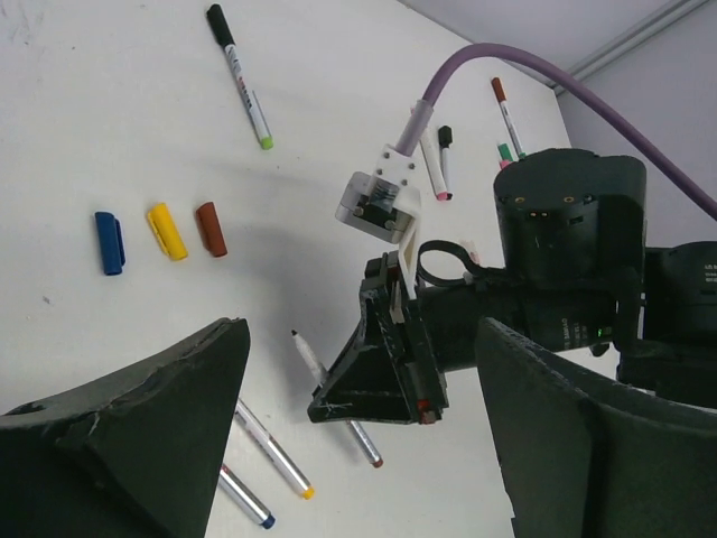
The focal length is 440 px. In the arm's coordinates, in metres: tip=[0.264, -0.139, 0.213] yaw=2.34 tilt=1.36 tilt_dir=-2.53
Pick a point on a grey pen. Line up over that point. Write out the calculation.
Grey pen: at (307, 353)
Spot straight below the gripper: (183, 396)
Gap right in the picture ≈ 0.077 m
Gap up in the picture ≈ 0.037 m
Picture right, in the arm's axes = (cos(yaw), sin(yaw)) = (cos(2.34), sin(2.34)) = (-0.696, 0.718)
Picture up, in the arm's axes = (-sin(yaw), cos(yaw)) = (-0.718, -0.696)
Move = gap right × picture right + gap up × picture up = 0.077 × (-0.696, 0.718) + 0.037 × (-0.718, -0.696) = (-0.080, 0.030) m
Goal = tip + move = (0.264, -0.139) + (-0.080, 0.030) = (0.184, -0.109) m
Distance to move = √((-0.080)² + 0.030²) = 0.085 m
Lined up before the move (within 0.02 m)? 0.085 ≥ 0.02, so no
